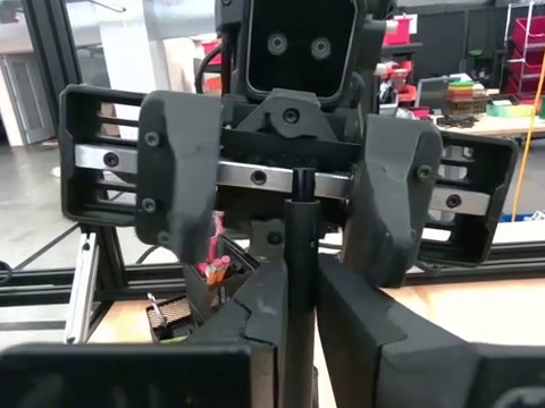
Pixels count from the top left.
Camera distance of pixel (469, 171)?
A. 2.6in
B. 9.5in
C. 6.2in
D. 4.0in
C.
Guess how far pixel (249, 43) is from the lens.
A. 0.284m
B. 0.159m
B.
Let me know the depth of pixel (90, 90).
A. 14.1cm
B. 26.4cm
A.
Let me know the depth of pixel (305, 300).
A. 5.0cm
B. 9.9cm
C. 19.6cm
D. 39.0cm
B.
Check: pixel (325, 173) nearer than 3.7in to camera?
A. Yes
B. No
B.
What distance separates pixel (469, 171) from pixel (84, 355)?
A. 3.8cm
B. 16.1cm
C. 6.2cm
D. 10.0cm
B.
